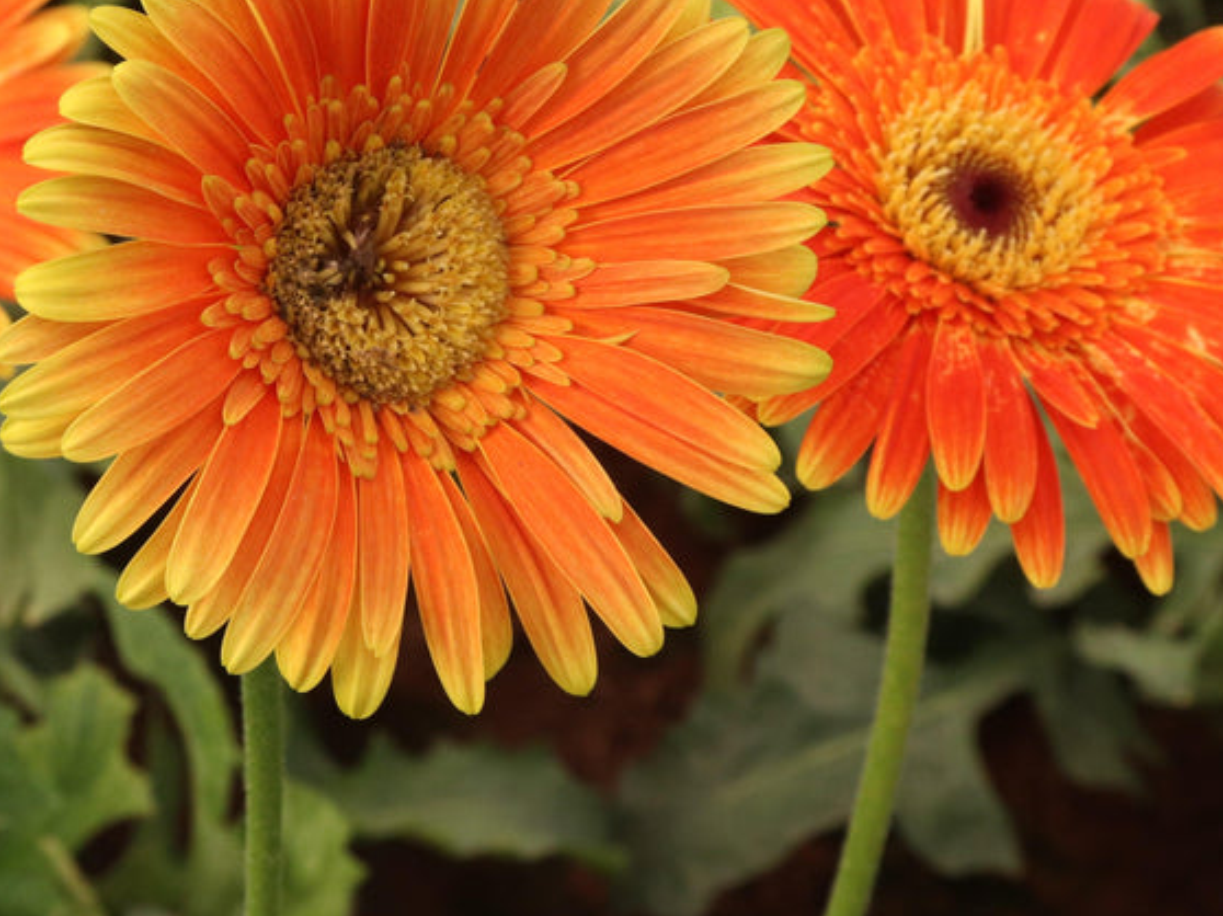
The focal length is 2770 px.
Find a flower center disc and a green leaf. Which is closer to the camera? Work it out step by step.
Flower center disc: pixel (391, 272), depth ≈ 32.2 cm
Green leaf: pixel (472, 800), depth ≈ 54.0 cm
Compare the depths: 32.2 < 54.0
Answer: flower center disc
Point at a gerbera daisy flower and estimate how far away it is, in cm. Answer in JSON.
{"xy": [415, 277], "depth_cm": 32.3}
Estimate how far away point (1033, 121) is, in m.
0.355
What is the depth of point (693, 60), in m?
0.310
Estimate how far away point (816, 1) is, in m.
0.343
